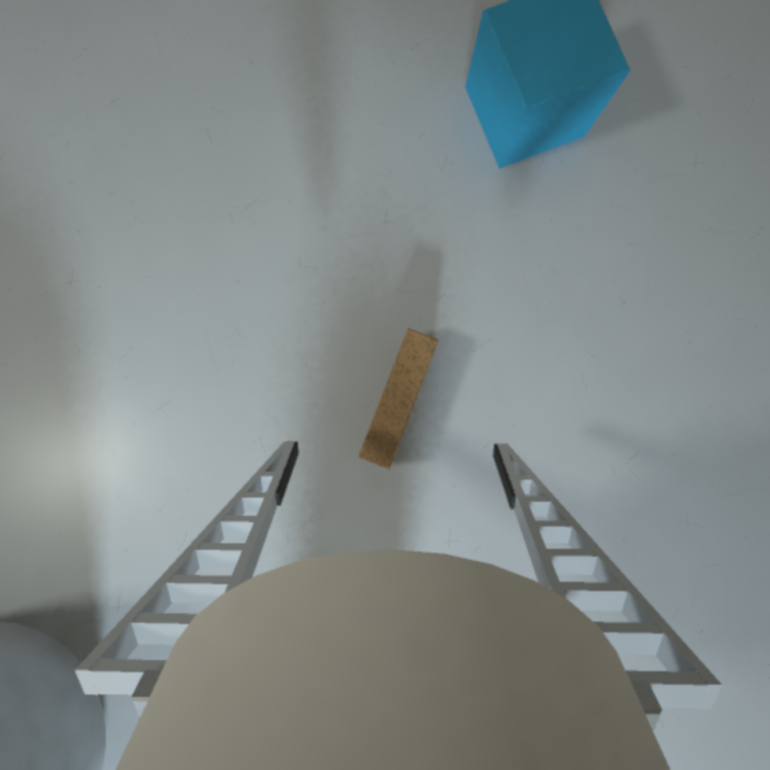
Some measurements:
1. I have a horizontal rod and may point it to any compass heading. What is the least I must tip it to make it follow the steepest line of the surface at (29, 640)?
80°
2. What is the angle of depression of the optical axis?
86°
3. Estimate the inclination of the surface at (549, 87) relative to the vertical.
90°
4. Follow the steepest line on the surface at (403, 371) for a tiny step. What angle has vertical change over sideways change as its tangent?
0°
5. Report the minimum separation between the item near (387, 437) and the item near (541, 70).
9.7 cm
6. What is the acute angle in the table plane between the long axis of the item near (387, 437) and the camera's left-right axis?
69°
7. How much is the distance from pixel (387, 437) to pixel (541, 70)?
16.4 cm
